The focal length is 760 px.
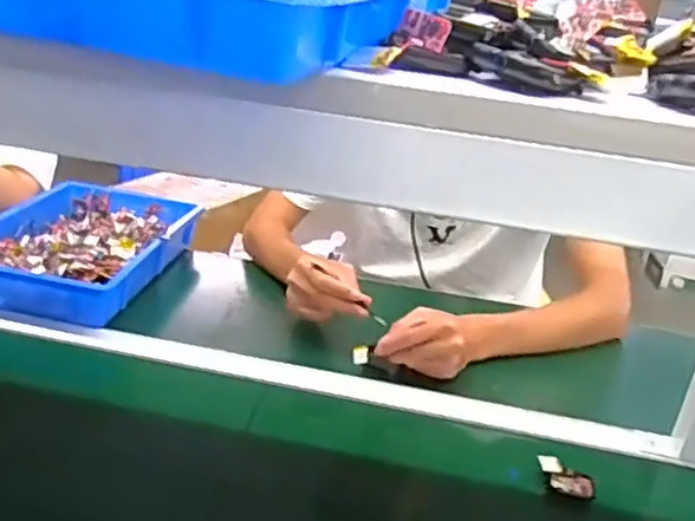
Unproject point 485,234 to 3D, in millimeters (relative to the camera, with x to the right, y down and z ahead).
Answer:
(204, -39, 1145)

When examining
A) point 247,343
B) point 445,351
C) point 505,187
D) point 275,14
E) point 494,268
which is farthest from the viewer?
point 494,268

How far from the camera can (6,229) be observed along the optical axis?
101.5 centimetres

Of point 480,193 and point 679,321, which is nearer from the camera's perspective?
point 480,193

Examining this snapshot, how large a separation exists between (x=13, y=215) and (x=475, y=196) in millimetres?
886

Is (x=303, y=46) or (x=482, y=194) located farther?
(x=482, y=194)

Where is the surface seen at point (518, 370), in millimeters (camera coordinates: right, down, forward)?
(210, 136, 949)

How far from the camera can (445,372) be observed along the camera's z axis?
865mm

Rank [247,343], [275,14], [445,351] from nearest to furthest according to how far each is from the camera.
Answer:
1. [275,14]
2. [445,351]
3. [247,343]

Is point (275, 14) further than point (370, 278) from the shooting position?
No

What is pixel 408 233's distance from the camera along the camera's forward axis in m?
1.176

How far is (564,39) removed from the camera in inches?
13.84

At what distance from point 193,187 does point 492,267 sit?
1718 millimetres

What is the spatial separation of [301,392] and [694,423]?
1.334 feet

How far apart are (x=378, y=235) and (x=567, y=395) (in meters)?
0.397

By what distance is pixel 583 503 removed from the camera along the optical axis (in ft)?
2.484

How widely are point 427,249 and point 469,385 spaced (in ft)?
0.980

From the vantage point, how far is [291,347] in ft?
3.193

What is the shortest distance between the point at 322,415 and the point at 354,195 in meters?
0.534

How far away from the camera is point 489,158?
34.7 cm

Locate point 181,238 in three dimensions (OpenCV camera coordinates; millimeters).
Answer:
(-241, -33, 1086)

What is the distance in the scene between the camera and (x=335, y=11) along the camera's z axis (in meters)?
0.299

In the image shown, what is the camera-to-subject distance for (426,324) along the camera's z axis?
2.856 feet
